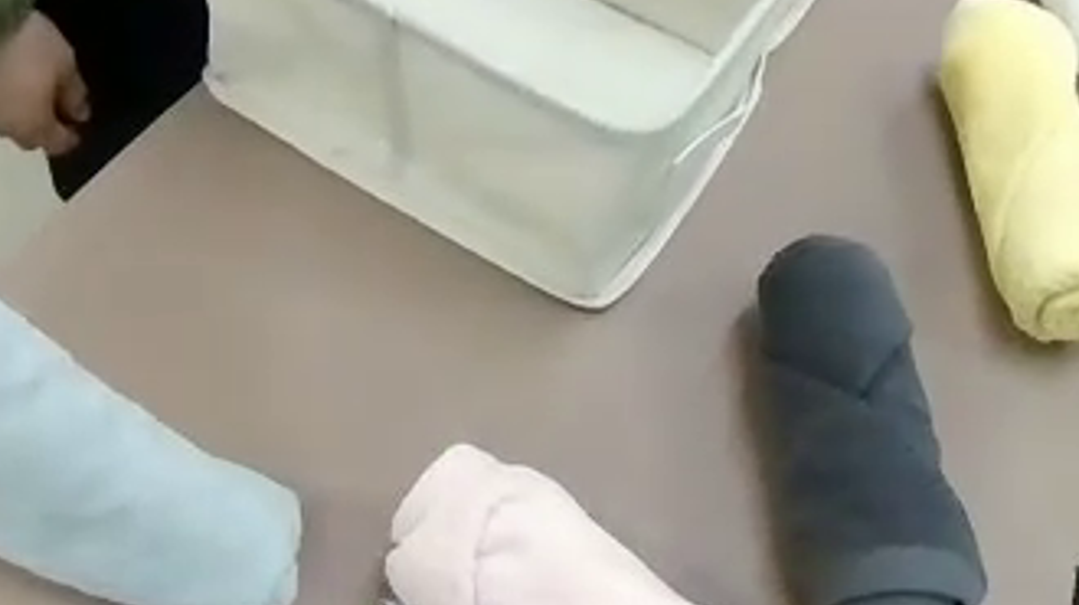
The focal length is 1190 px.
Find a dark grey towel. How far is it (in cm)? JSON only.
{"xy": [877, 544], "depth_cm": 50.4}
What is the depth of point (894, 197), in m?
0.712
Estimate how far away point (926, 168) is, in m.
0.731
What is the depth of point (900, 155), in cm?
73.3
